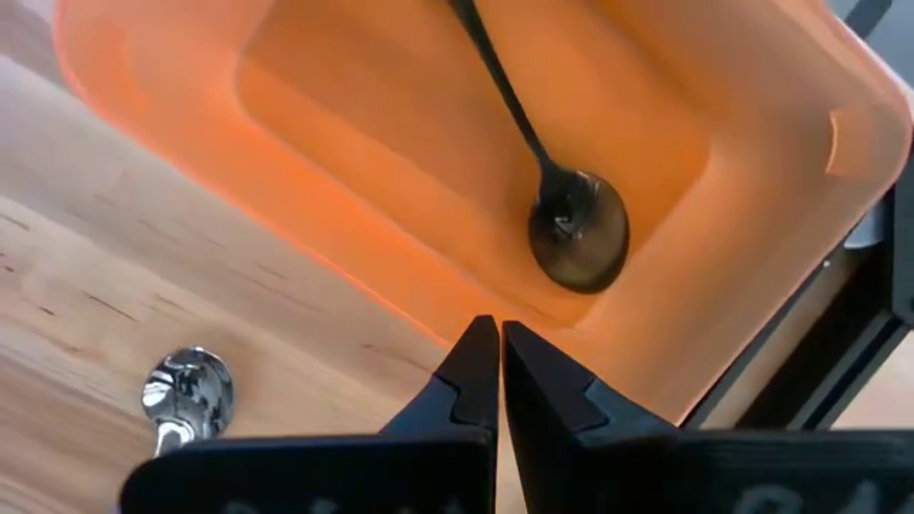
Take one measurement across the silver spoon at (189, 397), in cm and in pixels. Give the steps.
Real size ≈ 3.3 cm
Edge pixels: (144, 408), (233, 388)
Size in the image = √((233 − 144)² + (408 − 388)²) = 91 px
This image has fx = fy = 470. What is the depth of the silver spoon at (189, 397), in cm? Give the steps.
Depth = focal length × real size ÷ size in the image = 470 × 3.3 ÷ 91 = 17.0 cm
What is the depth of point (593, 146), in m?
0.180
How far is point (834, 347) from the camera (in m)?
0.212
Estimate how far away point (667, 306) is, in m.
0.178
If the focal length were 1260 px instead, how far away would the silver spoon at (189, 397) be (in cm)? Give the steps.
Depth = focal length × real size ÷ size in the image = 1260 × 3.3 ÷ 91 = 45.7 cm
